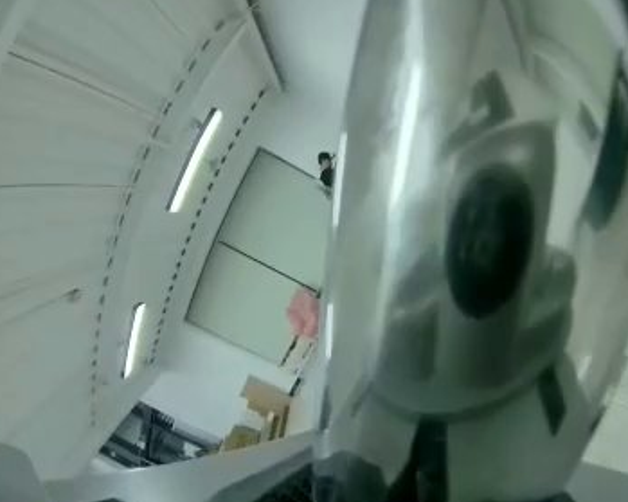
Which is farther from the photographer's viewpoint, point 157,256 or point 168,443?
point 168,443

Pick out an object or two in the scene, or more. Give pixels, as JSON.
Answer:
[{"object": "chrome wand", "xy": [497, 197]}]

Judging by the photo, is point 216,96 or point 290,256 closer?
point 216,96

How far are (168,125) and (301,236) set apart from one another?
271.2cm

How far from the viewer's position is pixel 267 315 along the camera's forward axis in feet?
16.72

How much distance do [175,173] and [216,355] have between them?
3483mm

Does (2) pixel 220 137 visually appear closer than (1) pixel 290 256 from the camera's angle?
Yes

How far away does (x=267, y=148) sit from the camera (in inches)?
182.68

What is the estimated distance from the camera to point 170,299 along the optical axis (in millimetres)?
5050

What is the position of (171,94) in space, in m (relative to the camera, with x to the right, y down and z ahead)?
(-1.471, -1.564, 2.620)

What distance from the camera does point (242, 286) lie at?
16.582ft

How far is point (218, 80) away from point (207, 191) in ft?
6.36

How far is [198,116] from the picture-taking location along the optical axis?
322.6 centimetres

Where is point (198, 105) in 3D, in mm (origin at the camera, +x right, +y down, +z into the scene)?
(-1371, -1671, 3089)

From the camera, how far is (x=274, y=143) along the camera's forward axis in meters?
4.61

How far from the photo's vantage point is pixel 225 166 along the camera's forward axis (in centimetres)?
469.2

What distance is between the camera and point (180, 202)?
316.2 centimetres

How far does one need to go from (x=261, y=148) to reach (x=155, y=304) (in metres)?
3.09
